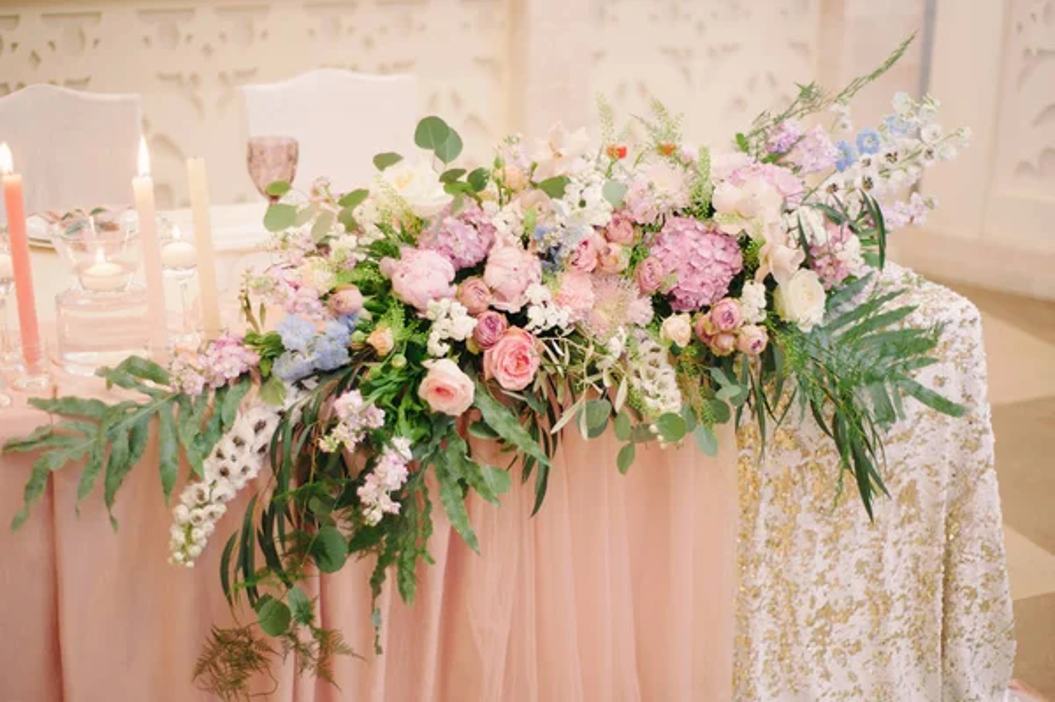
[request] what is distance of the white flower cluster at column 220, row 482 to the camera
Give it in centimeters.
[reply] 198.5 cm
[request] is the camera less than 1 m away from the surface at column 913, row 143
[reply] no
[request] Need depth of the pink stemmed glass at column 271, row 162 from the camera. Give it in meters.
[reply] 2.515 m
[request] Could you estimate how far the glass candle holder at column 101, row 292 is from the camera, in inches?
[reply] 84.9 in
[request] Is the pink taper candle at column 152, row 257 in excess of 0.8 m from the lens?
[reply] yes
